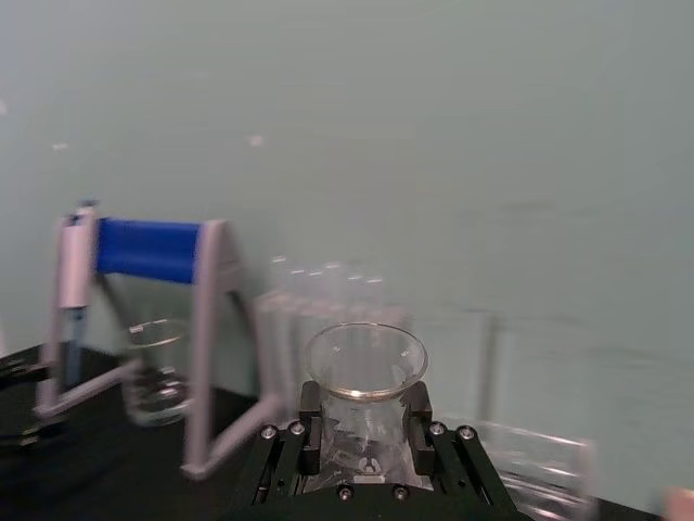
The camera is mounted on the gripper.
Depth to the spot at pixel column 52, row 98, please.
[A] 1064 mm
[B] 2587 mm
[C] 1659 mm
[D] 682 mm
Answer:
D
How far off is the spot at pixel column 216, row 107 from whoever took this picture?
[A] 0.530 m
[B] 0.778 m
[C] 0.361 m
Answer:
A
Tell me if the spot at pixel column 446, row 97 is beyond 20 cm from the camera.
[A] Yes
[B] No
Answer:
A
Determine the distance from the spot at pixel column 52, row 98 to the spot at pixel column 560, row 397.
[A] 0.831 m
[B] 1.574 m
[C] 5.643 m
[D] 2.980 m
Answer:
A
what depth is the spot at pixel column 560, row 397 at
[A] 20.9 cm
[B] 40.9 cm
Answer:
B
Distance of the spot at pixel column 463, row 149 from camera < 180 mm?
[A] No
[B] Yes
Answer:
A
